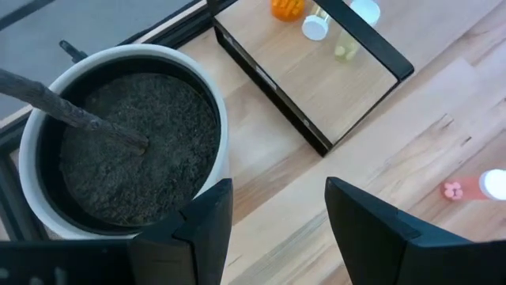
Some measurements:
> Which way should the gripper drift, right or left, to steer clear of the white cap at [492, 178]?
a: left
b: right
a
> Which way, right or left, would I slide the gripper in a photo edit to move it toward the white cap at [492, 178]?
a: left
b: right
b
